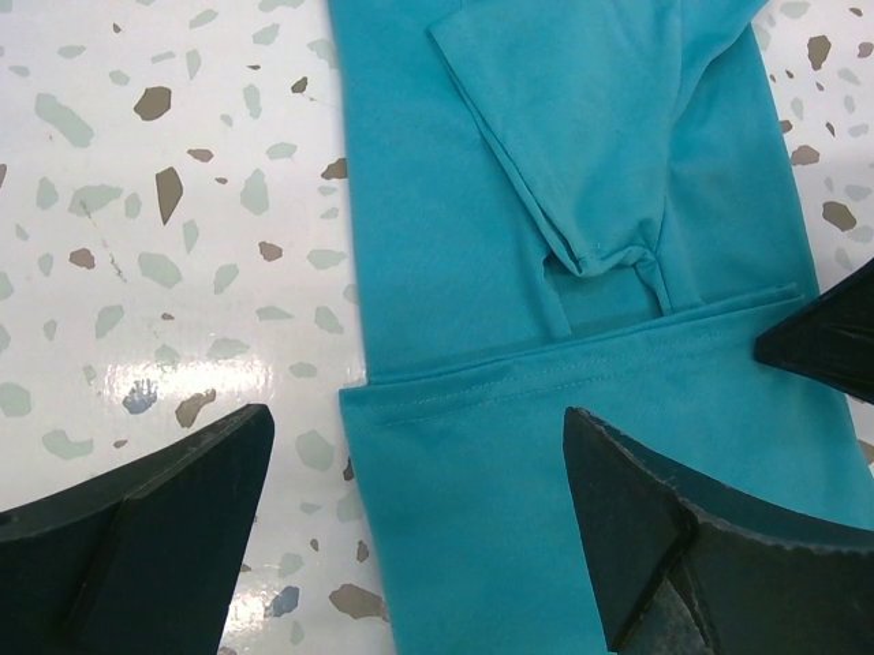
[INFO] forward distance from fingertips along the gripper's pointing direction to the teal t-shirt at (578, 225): 120 mm
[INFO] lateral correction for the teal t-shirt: right
